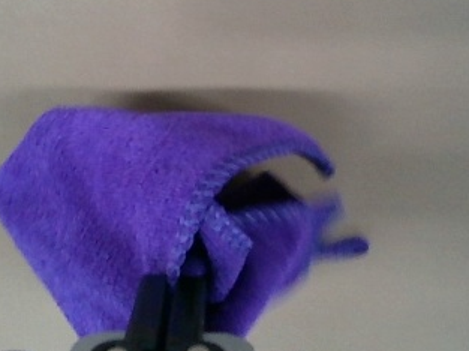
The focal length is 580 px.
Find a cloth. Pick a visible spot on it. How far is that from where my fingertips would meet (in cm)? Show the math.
Where the fingertips would meet: at (175, 311), depth ≈ 16.4 cm
Cloth: at (108, 195), depth ≈ 17.9 cm
Ahead = object depth - fingertip depth = 17.9 - 16.4 = 1.5 cm
Right of the fingertips ≈ -2.2 cm
Down from the fingertips ≈ -3.0 cm
Total distance = sqrt(ahead^2 + right^2 + down^2) = sqrt(1.5^2 + (-2.2)^2 + (-3.0)^2) = 4.0 cm
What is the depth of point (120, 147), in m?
0.19
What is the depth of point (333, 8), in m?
0.25
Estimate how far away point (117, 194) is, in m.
0.18
